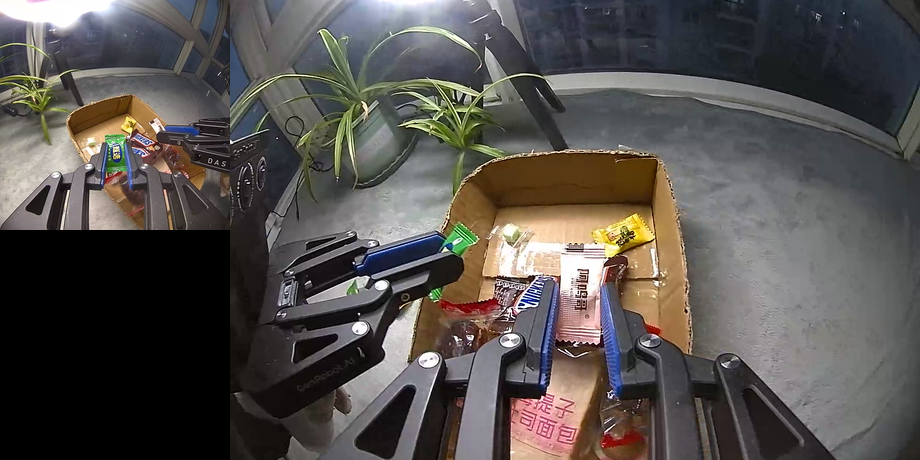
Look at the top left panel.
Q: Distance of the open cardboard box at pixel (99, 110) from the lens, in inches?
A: 9.0 in.
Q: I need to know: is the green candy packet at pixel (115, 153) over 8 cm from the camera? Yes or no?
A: Yes.
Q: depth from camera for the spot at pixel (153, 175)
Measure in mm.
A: 66 mm.
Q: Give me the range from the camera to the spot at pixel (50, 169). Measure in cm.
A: 16.0 cm.
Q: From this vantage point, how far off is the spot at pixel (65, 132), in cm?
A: 22.1 cm.
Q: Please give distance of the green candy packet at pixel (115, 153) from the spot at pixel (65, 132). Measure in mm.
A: 152 mm.
